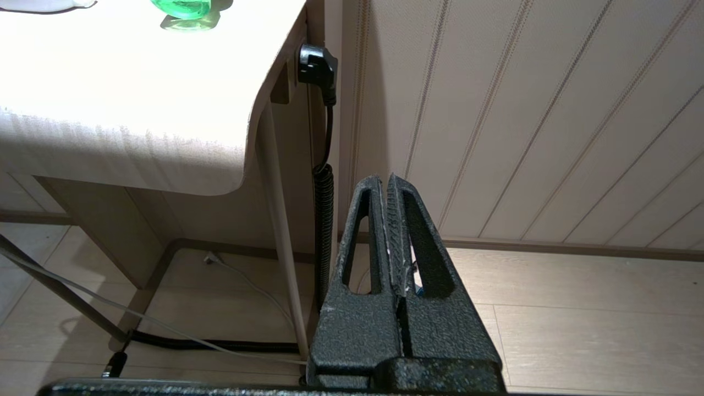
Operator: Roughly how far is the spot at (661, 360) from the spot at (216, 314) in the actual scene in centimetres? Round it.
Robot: 105 centimeters or so.
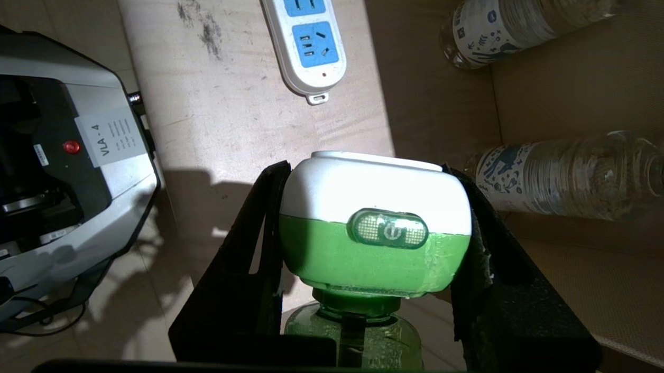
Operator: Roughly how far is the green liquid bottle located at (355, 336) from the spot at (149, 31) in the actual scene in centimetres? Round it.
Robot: 28 centimeters or so.
